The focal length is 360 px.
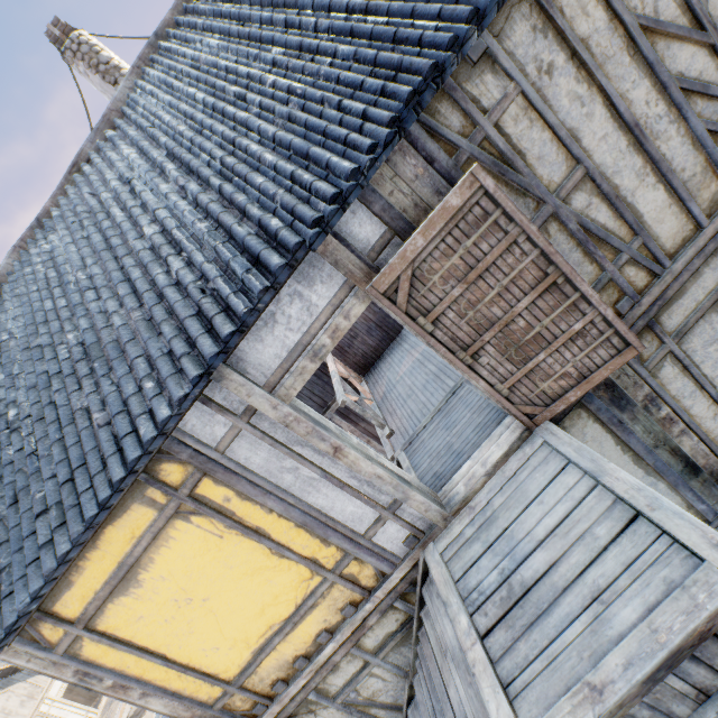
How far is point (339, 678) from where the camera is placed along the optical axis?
4.19m

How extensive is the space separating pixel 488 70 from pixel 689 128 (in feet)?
6.31

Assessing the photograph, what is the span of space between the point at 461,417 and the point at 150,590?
3.97 m

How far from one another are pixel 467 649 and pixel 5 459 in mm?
4511

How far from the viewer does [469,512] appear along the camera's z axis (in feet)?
11.8

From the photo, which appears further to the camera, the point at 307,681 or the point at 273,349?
the point at 307,681

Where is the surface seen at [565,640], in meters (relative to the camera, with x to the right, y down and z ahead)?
(1.36, 1.84, 2.36)

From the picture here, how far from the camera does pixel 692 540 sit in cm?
213

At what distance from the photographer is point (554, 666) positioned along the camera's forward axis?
2.32 metres

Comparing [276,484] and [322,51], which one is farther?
[276,484]

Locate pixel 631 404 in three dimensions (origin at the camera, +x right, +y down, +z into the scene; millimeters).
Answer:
(2837, 474, 3744)

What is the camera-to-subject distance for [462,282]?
2.91 m

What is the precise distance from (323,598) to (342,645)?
64 centimetres

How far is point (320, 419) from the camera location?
3.50 metres

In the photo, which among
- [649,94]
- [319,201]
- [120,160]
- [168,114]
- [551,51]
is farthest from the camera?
[120,160]

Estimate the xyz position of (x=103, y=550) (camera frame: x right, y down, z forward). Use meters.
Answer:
(-2.38, 1.79, 3.35)

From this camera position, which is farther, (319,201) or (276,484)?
(276,484)

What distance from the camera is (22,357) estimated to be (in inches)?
155

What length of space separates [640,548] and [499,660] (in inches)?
50.1

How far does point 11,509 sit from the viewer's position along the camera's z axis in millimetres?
3148

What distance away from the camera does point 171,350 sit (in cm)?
271

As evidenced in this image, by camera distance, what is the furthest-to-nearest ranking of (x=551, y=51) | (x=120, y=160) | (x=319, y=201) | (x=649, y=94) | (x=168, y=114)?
(x=120, y=160) → (x=168, y=114) → (x=649, y=94) → (x=551, y=51) → (x=319, y=201)

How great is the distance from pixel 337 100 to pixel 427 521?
3857 mm
